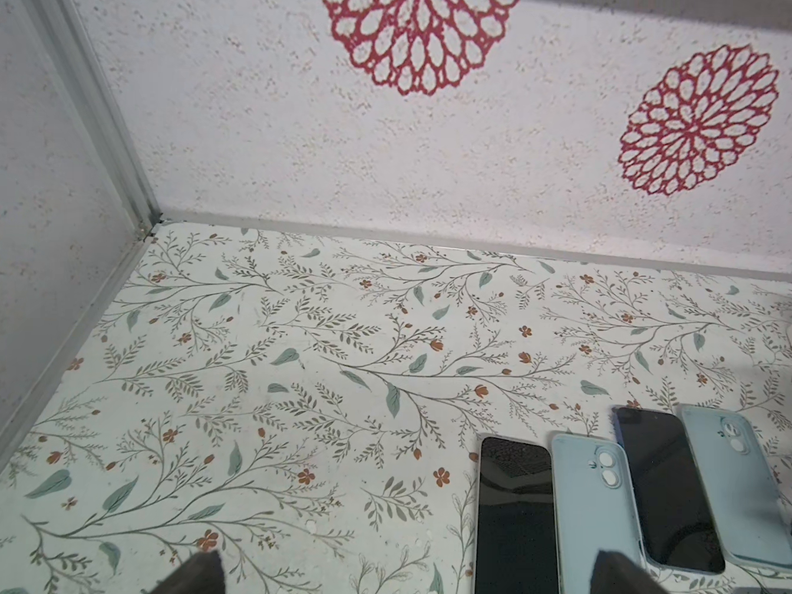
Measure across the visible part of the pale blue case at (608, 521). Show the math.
True size ≈ 7.9 cm
Opposite edges: (556, 525), (637, 519)
Size in pixels = √((637 - 556)² + (525 - 519)²) = 81 px
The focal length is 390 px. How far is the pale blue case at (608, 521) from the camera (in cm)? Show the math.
Distance from the camera = focal length × true size / size in pixels = 390 × 7.9 / 81 = 38.0 cm
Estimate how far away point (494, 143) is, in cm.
52.2
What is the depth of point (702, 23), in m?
0.422
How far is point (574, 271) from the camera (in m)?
0.572
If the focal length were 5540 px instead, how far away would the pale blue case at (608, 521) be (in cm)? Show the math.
Distance from the camera = focal length × true size / size in pixels = 5540 × 7.9 / 81 = 540.3 cm
